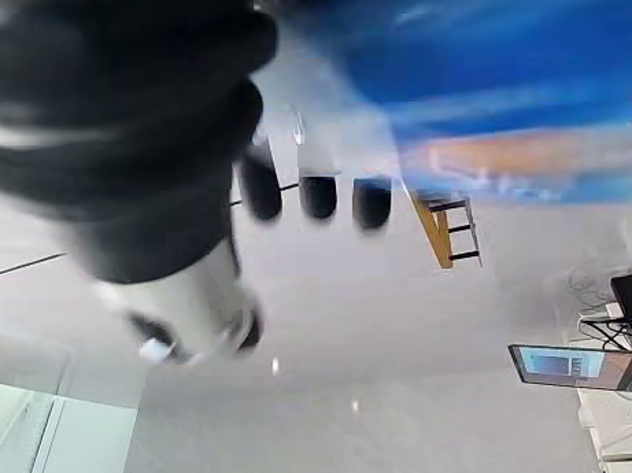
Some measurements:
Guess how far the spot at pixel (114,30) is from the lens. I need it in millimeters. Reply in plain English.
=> The range from the camera to the spot at pixel (114,30) is 96mm.
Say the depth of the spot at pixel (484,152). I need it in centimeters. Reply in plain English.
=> The range from the camera to the spot at pixel (484,152) is 14.4cm.
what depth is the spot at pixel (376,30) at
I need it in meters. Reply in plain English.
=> Relative to the camera, the spot at pixel (376,30) sits at a depth of 0.088m.
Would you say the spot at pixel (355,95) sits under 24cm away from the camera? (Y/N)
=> Y.
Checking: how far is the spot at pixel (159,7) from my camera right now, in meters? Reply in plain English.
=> The spot at pixel (159,7) is at a depth of 0.094m.
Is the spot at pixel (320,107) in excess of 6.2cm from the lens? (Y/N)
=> Y.
